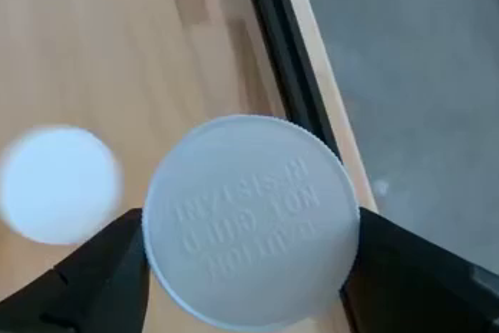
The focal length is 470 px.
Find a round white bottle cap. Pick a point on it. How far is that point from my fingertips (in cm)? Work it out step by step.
Where the fingertips would meet: at (259, 232), depth: about 10.9 cm
Round white bottle cap: at (250, 207), depth: about 9.1 cm
Forward = object depth - fingertip depth = 9.1 - 10.9 = -1.8 cm
Right of the fingertips: about -0.4 cm
Down from the fingertips: about -0.8 cm
Straight-line distance = sqrt(forward^2 + right^2 + down^2) = sqrt((-1.8)^2 + (-0.4)^2 + (-0.8)^2) = 2.0 cm
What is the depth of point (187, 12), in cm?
31.6
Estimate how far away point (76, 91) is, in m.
0.250
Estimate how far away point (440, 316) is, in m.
0.069
